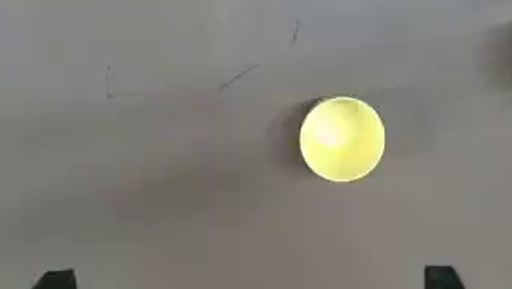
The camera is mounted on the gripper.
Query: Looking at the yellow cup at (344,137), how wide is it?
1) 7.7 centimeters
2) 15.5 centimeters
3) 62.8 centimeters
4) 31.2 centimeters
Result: 1
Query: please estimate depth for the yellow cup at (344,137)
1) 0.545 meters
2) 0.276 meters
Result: 1
